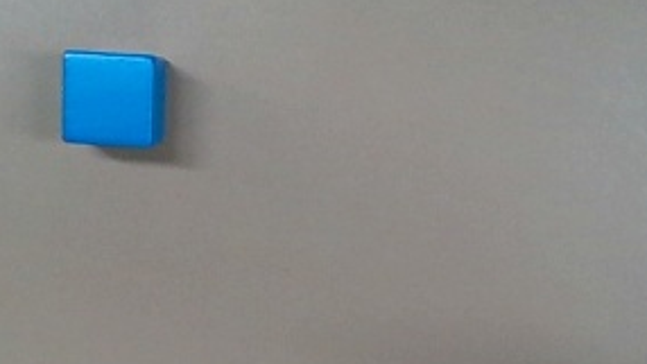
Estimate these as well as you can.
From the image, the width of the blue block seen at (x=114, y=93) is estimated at 0.05 meters.
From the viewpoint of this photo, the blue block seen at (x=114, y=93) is 0.48 meters away.
